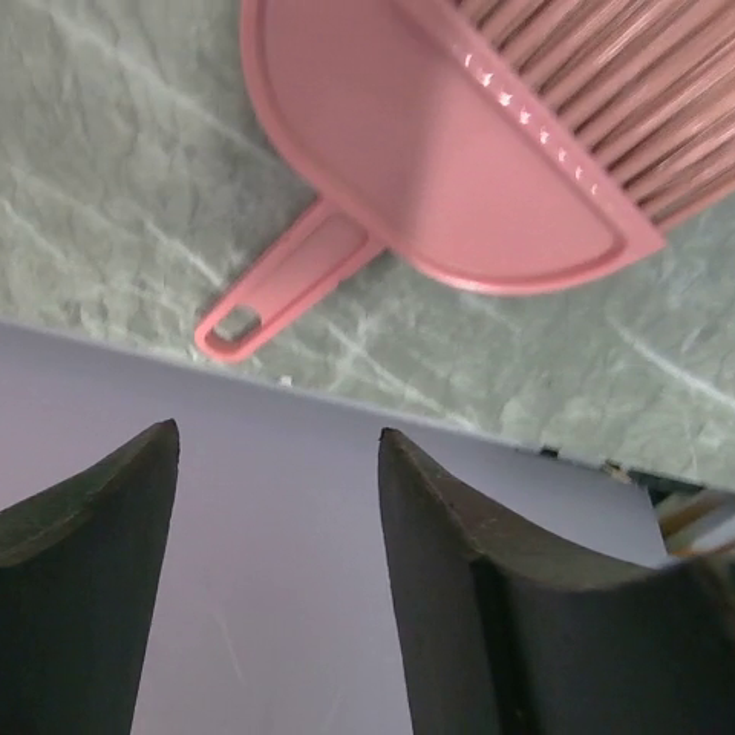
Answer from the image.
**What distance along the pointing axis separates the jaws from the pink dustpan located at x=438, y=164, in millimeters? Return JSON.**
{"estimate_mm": 58}

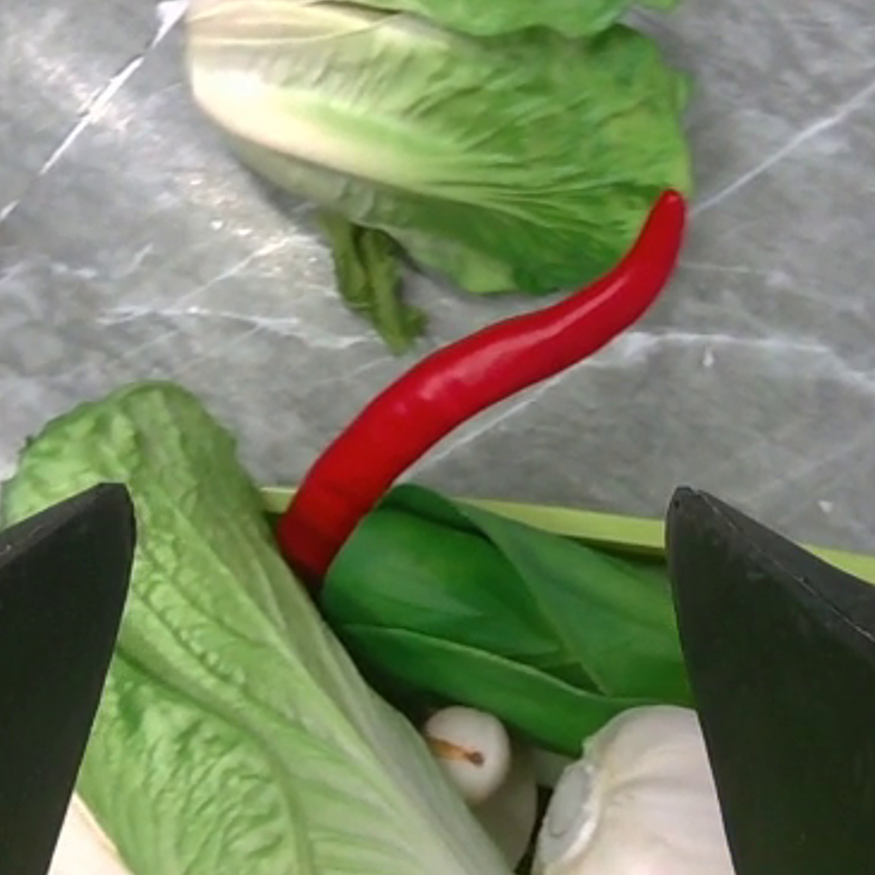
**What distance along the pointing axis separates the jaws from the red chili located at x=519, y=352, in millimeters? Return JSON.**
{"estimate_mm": 85}

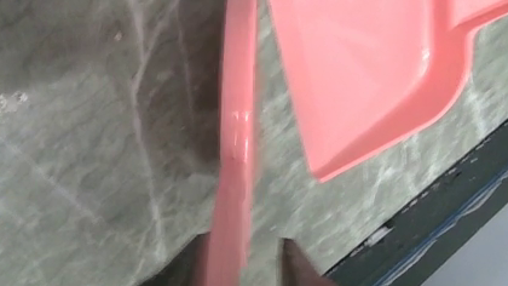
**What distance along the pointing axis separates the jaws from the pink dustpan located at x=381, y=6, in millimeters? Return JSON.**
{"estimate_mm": 194}

